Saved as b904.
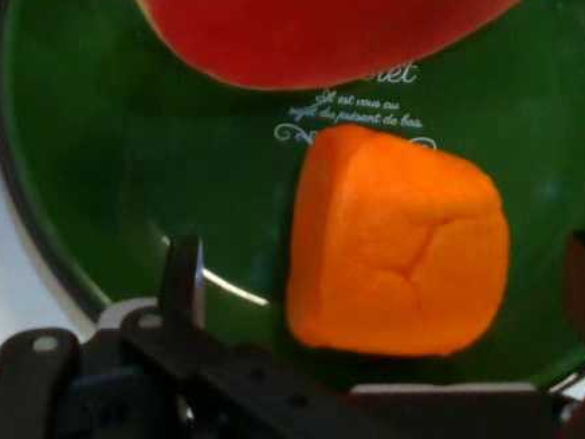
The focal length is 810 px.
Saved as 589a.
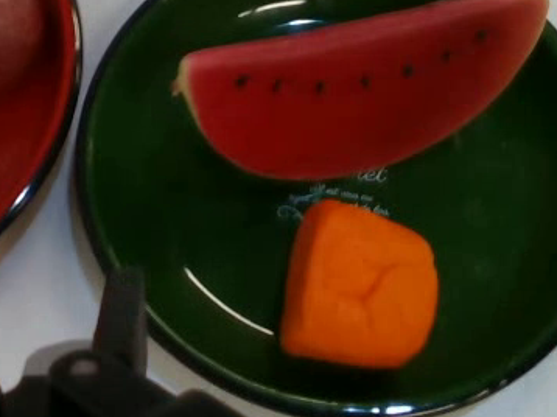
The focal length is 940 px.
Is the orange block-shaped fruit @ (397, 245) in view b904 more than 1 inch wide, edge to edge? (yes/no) yes
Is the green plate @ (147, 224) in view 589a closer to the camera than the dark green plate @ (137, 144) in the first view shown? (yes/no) no
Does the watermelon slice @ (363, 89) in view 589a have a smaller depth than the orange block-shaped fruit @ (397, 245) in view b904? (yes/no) no
